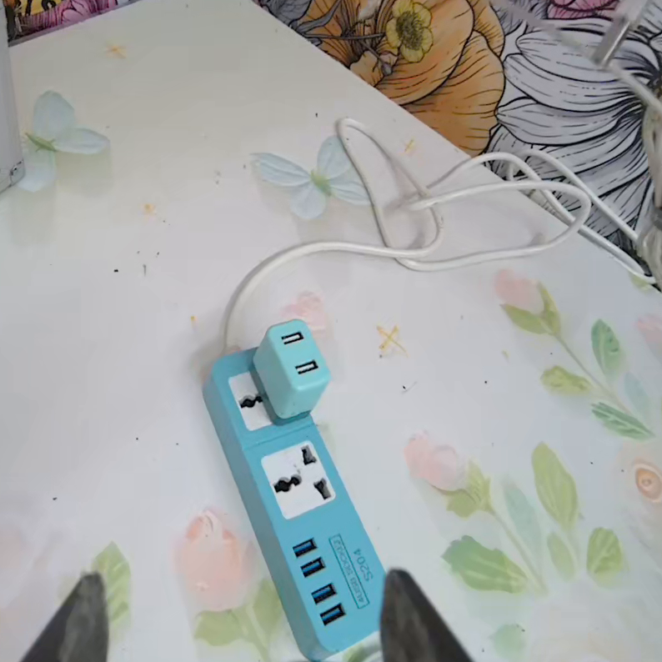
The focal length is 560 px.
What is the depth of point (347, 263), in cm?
46.6
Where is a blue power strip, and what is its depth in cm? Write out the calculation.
Position in the image: (314, 544)
Opposite edges: (249, 517), (342, 482)
Apparent span = √((342 - 249)² + (517 - 482)²) = 99 px
Physical span ≈ 5.6 cm
Distance from the camera = focal length · physical span / apparent span = 560 · 5.6 / 99 = 31.7 cm
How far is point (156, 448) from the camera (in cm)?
34.4
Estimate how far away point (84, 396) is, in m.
0.352
